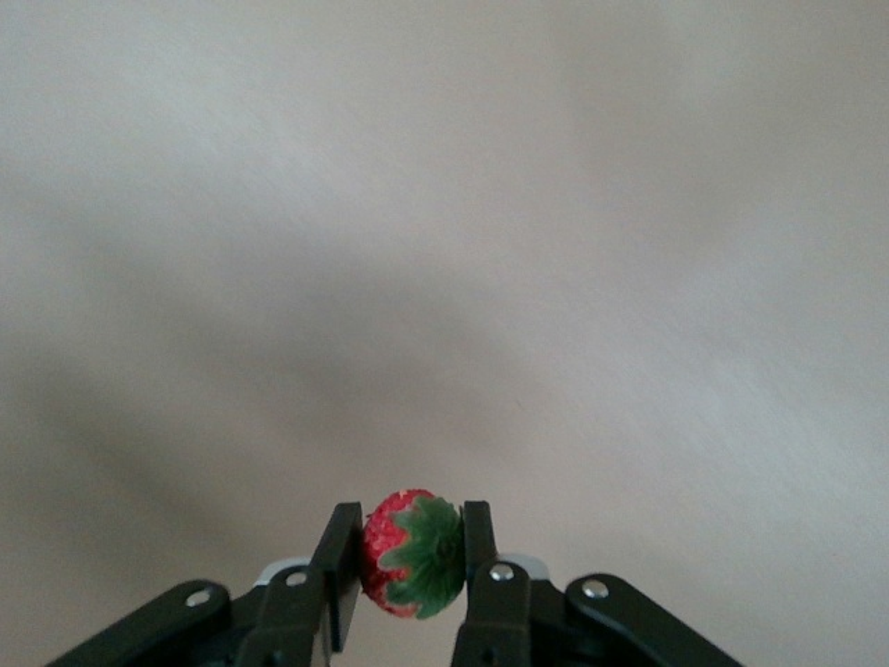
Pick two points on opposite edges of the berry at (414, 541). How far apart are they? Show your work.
Physical size ≈ 3.3 cm
Opposite edges: (414, 489), (414, 617)
Size in pixels = 617 − 489 = 128 px
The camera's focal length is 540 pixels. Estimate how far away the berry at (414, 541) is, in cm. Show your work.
Distance = focal length × physical size ÷ size in pixels = 540 × 3.3 ÷ 128 = 13.9 cm
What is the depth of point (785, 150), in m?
0.292
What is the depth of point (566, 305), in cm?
31.0
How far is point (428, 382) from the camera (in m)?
0.322
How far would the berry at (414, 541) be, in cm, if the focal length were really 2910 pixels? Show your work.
Distance = focal length × physical size ÷ size in pixels = 2910 × 3.3 ÷ 128 = 75.0 cm
